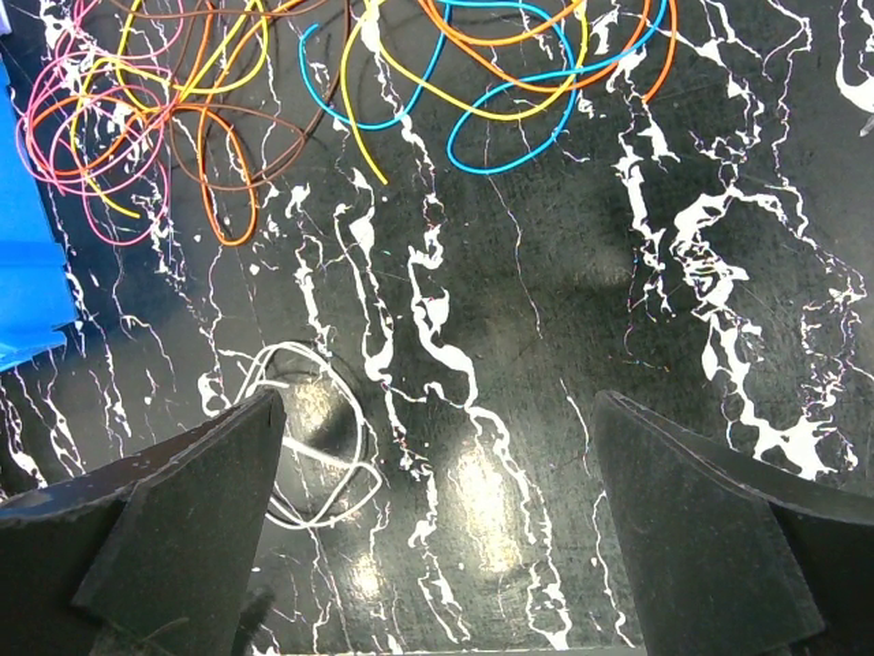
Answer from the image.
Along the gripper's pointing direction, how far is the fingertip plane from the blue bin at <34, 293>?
18.0 centimeters.
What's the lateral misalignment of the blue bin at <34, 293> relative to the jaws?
Left by 28.2 centimeters.
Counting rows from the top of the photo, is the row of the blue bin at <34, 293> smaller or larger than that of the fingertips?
Smaller.
